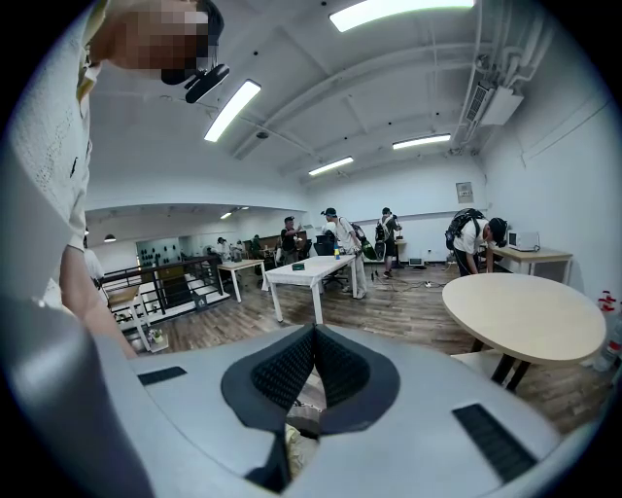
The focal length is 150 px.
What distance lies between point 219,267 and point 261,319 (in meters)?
1.92

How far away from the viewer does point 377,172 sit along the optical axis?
443.5 cm

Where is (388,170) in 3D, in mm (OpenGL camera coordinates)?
(2537, 2790, -4231)

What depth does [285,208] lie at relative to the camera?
196.83 inches

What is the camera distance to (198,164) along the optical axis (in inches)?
101.77

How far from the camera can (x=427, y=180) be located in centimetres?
362.7

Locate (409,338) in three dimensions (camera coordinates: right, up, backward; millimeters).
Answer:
(1070, -953, -1307)

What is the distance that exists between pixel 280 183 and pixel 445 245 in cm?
592.0

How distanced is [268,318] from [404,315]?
208.3 cm

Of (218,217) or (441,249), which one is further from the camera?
(218,217)

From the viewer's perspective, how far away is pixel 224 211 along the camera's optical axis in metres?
6.05

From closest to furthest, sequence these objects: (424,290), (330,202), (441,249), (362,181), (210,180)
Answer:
(424,290) → (210,180) → (441,249) → (362,181) → (330,202)

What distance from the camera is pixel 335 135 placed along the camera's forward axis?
3.16 m

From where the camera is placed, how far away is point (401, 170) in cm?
399.3

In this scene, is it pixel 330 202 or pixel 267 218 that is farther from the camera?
pixel 267 218

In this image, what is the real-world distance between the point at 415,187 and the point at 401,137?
1.62m

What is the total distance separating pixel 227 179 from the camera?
325.3 centimetres
